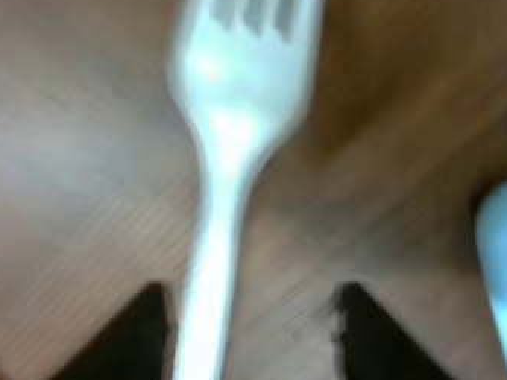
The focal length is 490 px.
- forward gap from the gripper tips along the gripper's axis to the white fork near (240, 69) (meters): 0.023
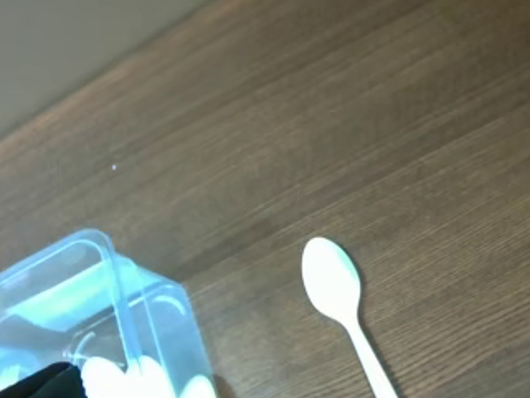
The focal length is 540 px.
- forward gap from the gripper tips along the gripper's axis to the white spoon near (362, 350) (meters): 0.204
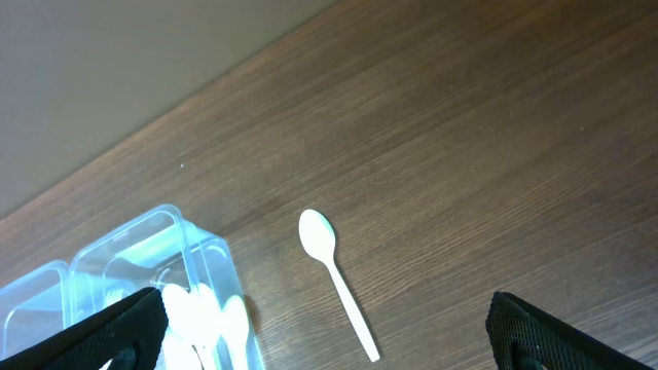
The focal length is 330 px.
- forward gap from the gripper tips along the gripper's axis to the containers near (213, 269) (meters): 0.238
